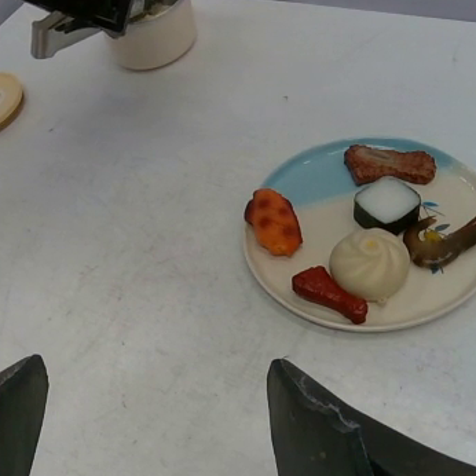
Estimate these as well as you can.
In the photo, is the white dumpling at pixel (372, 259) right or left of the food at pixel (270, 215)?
right
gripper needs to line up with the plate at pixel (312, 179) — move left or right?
right
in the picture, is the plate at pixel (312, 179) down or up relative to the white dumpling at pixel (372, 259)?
up
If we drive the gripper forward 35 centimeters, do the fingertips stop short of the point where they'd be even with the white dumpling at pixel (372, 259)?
no
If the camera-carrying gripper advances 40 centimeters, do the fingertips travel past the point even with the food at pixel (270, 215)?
yes
